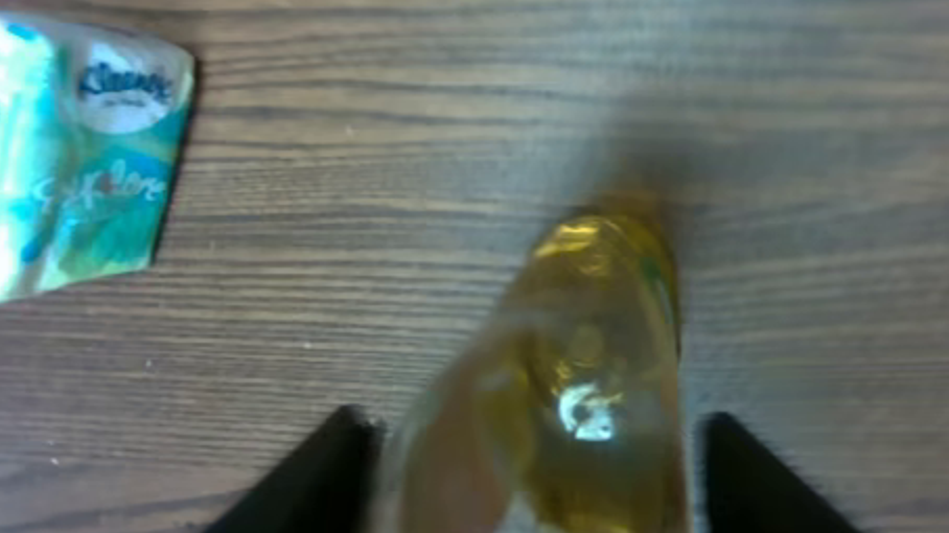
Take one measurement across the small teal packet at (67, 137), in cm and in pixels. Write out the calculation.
True size ≈ 7.7 cm
Endpoints: (39, 292), (89, 25)
Size in pixels = √((89 − 39)² + (292 − 25)²) = 272 px
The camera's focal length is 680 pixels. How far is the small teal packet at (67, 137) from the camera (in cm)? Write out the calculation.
Depth = focal length × true size ÷ size in pixels = 680 × 7.7 ÷ 272 = 19.2 cm
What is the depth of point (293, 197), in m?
0.216
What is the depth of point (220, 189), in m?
0.220
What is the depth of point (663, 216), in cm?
20.0
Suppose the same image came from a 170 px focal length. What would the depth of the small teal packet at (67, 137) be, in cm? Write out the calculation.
Depth = focal length × true size ÷ size in pixels = 170 × 7.7 ÷ 272 = 4.8 cm
